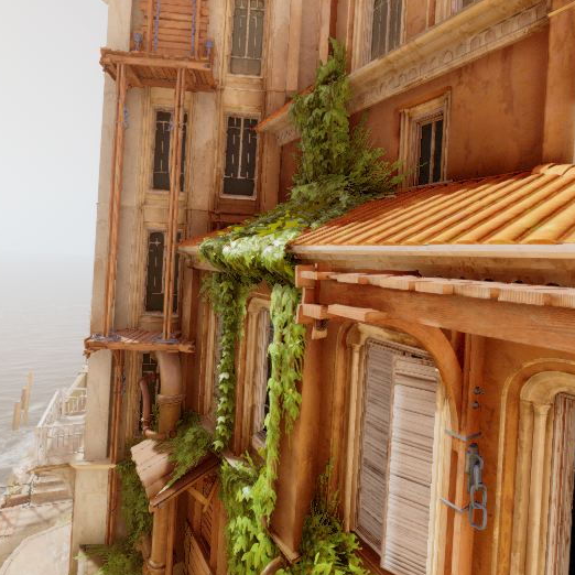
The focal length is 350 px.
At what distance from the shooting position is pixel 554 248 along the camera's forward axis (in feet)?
7.81

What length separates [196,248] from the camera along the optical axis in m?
8.19

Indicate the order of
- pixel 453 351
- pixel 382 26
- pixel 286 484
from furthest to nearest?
pixel 382 26
pixel 286 484
pixel 453 351

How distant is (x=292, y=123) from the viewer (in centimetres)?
982

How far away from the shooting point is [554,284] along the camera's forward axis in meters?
2.79

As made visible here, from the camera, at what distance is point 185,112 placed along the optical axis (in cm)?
1083

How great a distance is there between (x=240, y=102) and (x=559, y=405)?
10.9m

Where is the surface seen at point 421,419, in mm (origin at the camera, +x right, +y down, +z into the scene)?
(1537, 1498, 4203)

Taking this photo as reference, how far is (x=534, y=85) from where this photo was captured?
502 centimetres

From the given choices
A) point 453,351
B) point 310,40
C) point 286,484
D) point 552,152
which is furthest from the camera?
point 310,40

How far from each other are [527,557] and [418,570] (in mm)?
1464

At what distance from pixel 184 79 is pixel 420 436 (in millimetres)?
9697

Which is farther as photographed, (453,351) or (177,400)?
(177,400)

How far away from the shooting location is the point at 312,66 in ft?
34.7

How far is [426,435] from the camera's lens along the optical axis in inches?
165

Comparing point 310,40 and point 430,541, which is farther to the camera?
point 310,40

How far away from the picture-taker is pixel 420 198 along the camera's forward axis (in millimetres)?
5448

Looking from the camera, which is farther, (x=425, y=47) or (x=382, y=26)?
(x=382, y=26)

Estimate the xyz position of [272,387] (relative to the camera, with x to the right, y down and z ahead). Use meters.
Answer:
(-0.24, 1.54, 5.65)

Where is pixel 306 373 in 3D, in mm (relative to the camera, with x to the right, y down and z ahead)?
(274, 1236, 5236)

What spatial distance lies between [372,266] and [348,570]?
3.97 meters

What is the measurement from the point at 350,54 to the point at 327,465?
28.4ft

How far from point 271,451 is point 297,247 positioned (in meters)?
3.20
